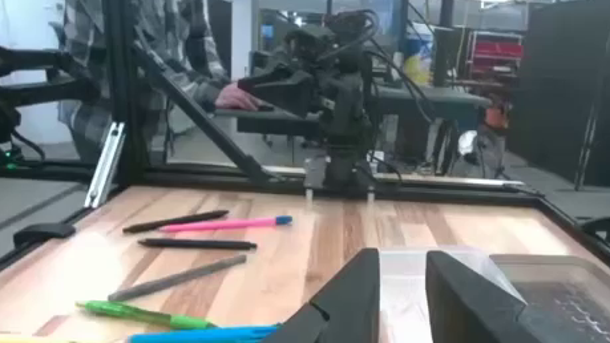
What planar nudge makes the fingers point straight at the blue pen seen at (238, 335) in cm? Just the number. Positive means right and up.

-11.6, -19.1

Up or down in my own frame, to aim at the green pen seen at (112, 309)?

down

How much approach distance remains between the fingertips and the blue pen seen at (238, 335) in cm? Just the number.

20.8

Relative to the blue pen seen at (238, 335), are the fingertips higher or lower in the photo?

higher

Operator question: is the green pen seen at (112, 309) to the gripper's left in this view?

yes

